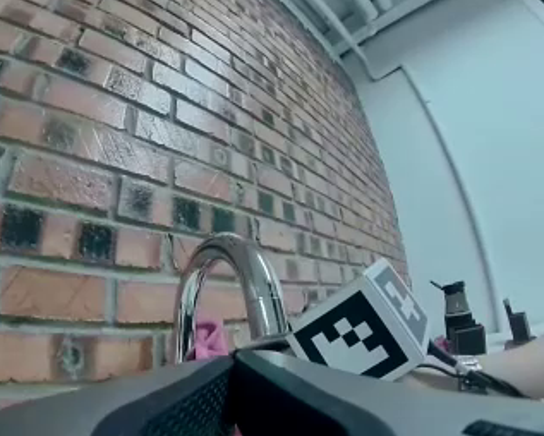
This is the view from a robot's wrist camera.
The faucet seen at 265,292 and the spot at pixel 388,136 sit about one hundred seventy-two centimetres from each other.
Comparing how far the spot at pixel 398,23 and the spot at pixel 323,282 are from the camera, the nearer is the spot at pixel 323,282.
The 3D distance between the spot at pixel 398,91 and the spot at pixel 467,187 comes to seventy-seven centimetres.
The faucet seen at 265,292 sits fourteen centimetres from the camera.
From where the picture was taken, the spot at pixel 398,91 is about one hundred fifty-eight centimetres away.
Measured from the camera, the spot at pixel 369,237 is ninety-four centimetres away.
